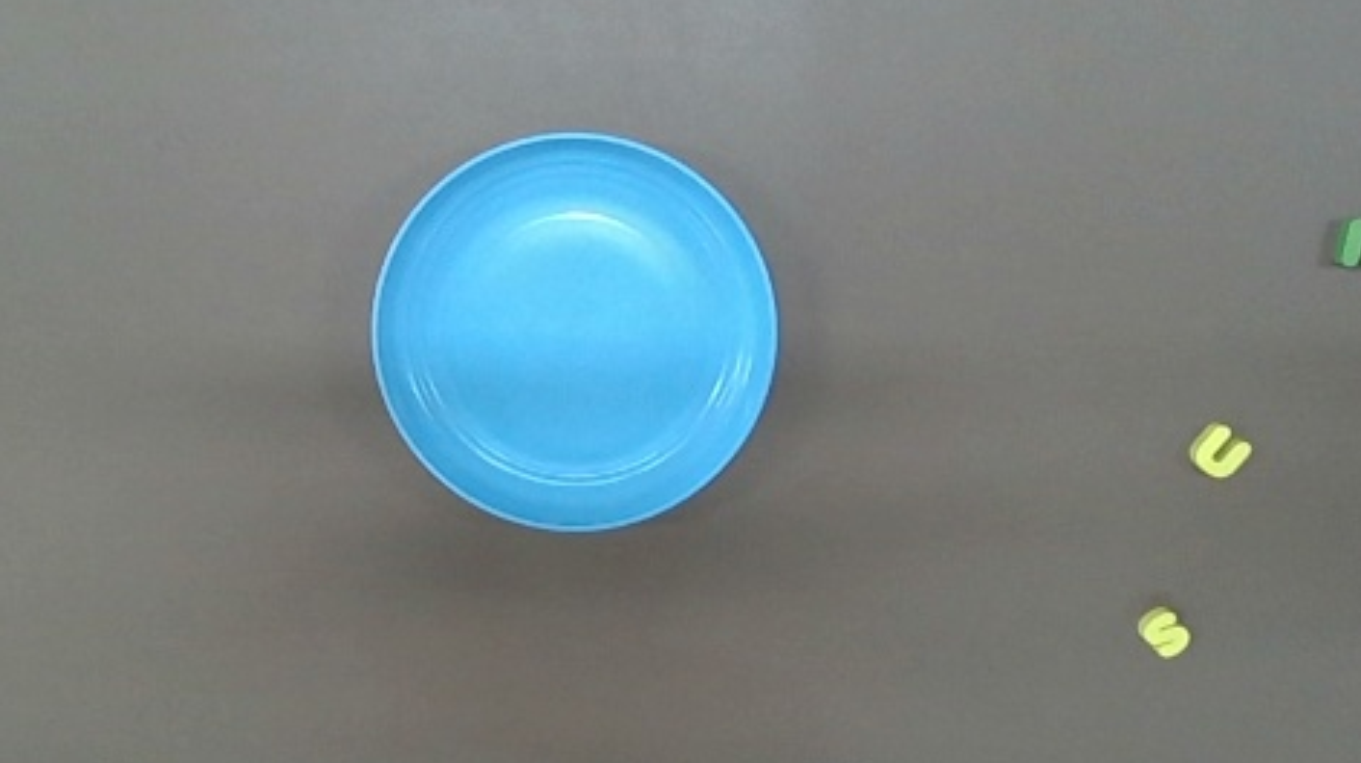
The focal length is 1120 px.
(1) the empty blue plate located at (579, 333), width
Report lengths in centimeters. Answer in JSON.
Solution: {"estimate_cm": 19.9}
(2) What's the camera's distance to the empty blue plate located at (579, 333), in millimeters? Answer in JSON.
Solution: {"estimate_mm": 566}
